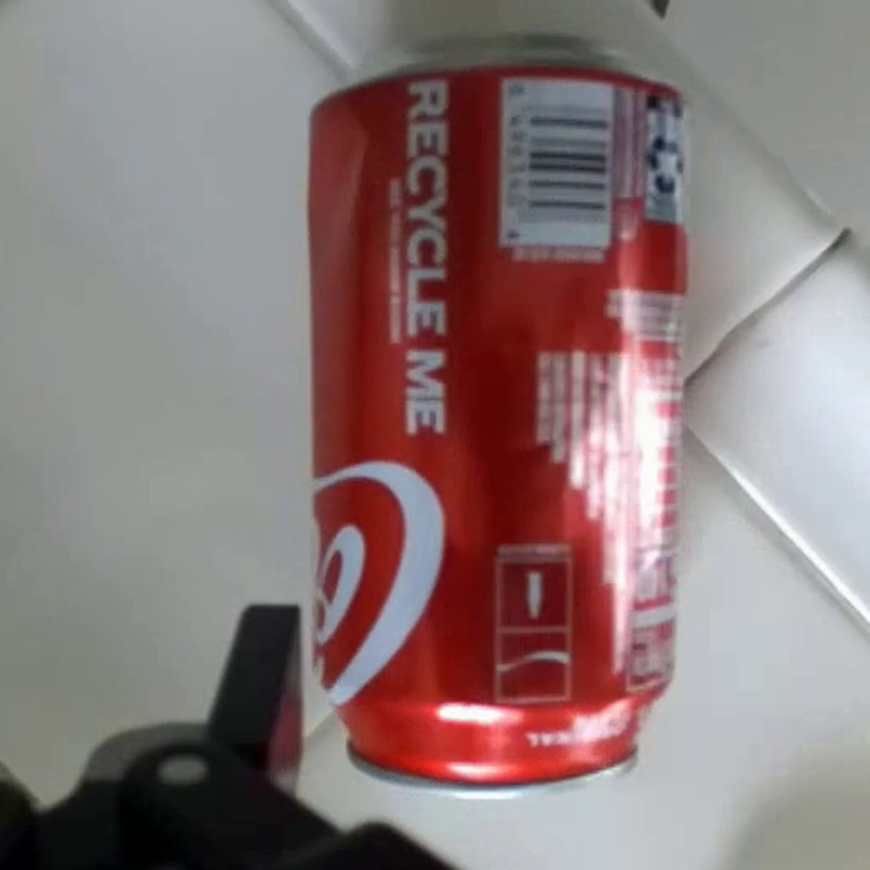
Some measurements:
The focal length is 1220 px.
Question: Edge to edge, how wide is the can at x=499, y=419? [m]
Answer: 0.06 meters

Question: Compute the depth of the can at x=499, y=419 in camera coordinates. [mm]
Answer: 192 millimeters

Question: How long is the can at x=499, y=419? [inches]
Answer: 4 inches

